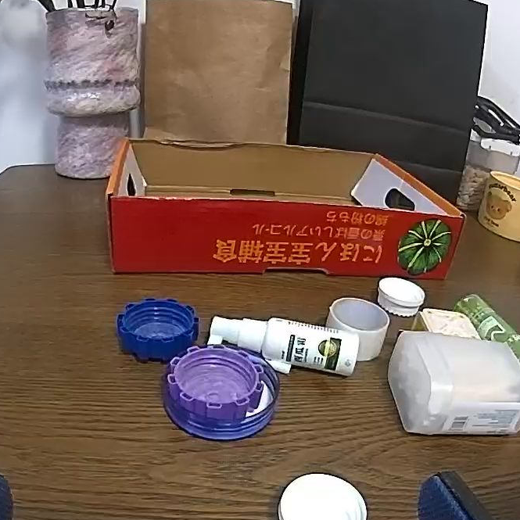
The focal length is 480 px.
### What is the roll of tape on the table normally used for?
It is normally used for sticking things together or sealing packages.

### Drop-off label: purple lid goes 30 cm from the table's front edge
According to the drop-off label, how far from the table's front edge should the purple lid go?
30 cm

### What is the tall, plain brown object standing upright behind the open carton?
A brown paper bag

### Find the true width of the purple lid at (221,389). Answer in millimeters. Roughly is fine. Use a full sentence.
Measured across, the purple lid at (221,389) comes to 52 mm.

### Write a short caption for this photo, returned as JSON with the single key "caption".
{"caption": "A dark wooden table with an open carton, plastic lids, small bottles and a roll of tape"}

